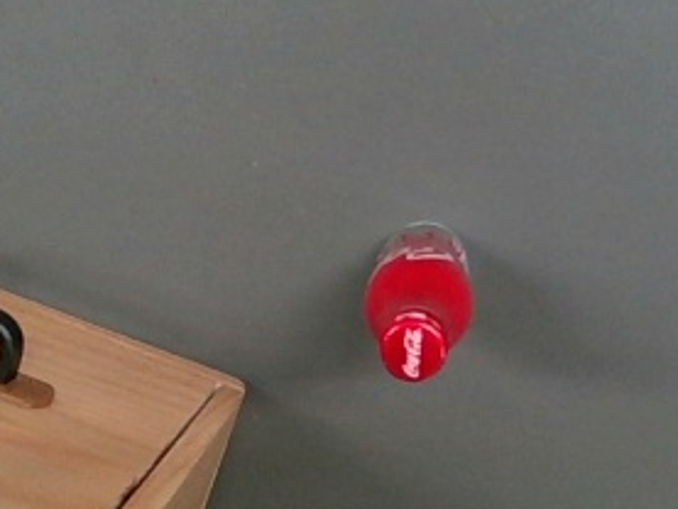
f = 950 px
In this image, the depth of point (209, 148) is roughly five hundred fifty-seven millimetres.
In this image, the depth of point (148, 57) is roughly five hundred fifty millimetres.
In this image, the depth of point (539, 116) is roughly five hundred thirty-seven millimetres.
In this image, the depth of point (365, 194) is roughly five hundred fifty-three millimetres.
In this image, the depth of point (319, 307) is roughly five hundred sixty-eight millimetres.
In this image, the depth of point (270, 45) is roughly five hundred forty-three millimetres.
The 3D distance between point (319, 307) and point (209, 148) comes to one hundred fourteen millimetres.
